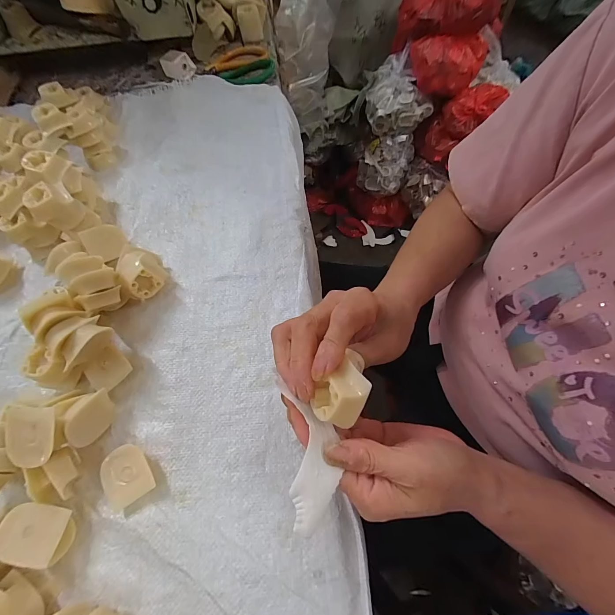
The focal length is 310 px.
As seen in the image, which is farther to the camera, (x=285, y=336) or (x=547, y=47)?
(x=547, y=47)

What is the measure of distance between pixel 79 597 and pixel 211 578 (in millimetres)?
111

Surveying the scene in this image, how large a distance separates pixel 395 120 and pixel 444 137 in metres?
0.176

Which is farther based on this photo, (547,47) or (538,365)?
(547,47)

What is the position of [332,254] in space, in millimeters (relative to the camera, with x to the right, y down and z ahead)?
(98, -209, 1228)

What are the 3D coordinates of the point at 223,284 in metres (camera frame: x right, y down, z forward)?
(-0.099, -0.027, 0.366)

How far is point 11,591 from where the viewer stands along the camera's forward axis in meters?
0.237

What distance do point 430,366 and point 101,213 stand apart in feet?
1.537

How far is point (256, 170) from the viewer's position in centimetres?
43.4

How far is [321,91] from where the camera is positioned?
3.480 feet

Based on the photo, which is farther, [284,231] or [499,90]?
[499,90]

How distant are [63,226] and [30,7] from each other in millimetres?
441

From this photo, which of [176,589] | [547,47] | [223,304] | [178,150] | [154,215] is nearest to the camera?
[176,589]

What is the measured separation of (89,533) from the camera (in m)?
0.271

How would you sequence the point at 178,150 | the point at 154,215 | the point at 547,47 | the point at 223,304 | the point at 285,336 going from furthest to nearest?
1. the point at 547,47
2. the point at 178,150
3. the point at 154,215
4. the point at 223,304
5. the point at 285,336

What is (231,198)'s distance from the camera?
41.9 cm

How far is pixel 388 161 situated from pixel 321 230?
36.3cm

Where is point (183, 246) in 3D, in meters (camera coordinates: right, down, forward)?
(-0.156, -0.077, 0.392)

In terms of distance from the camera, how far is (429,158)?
113.3cm

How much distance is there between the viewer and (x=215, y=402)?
12.31 inches

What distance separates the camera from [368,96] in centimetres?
109.7

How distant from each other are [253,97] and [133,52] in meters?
0.235

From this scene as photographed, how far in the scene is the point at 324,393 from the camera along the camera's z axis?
206 mm
